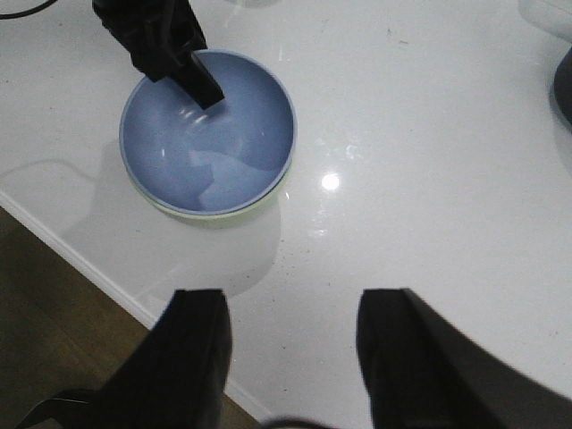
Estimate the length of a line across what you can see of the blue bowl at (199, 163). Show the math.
Real size ≈ 13.4 cm
Opposite edges: (130, 176), (288, 97)
Size in the image = √((288 - 130)² + (176 - 97)²) = 177 px
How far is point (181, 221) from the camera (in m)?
0.357
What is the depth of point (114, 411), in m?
0.071
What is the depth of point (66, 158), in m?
0.409
